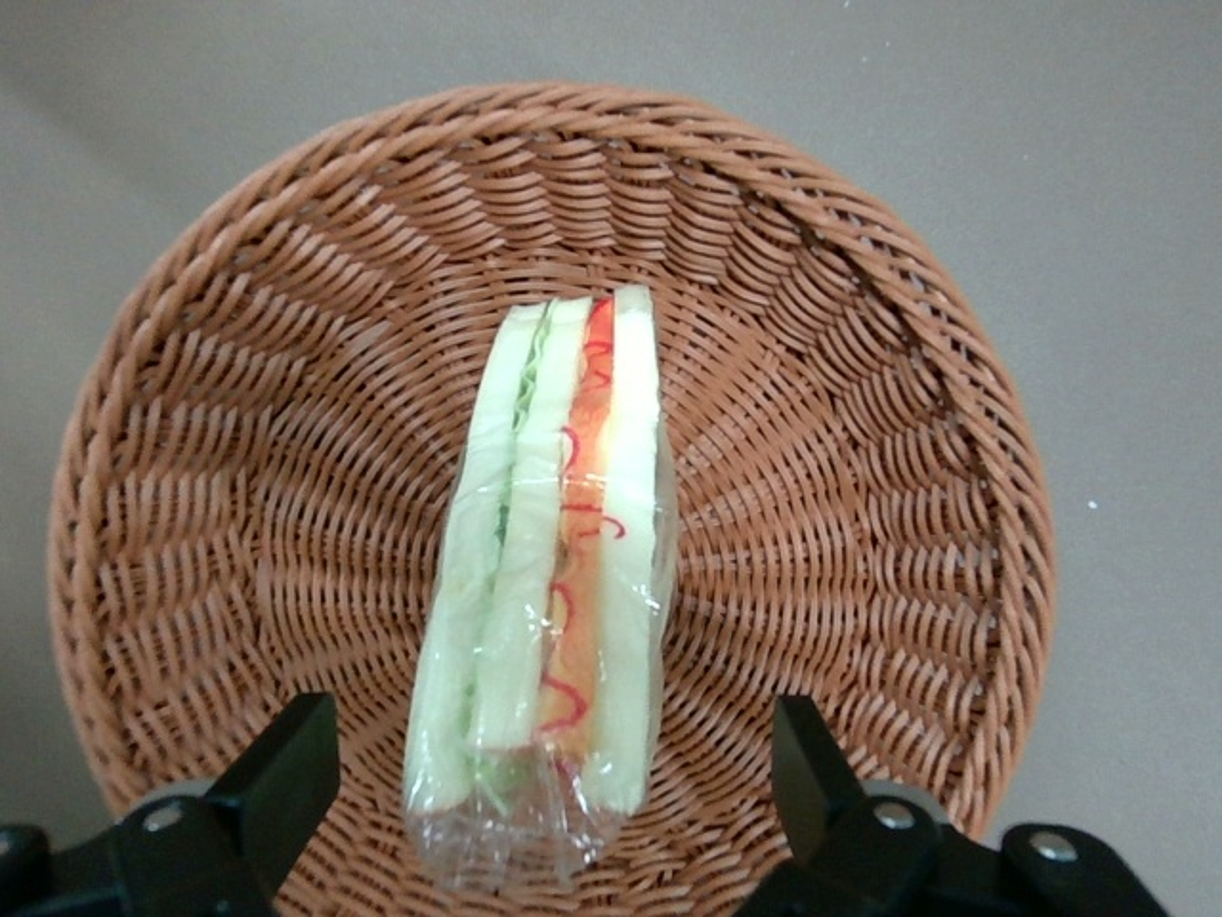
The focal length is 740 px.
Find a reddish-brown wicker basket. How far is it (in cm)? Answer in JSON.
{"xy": [251, 423], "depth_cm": 24.7}
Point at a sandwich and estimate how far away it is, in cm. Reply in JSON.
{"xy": [550, 574], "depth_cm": 16.1}
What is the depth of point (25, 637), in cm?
27.4
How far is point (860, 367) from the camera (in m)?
0.232
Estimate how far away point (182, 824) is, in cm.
10.3
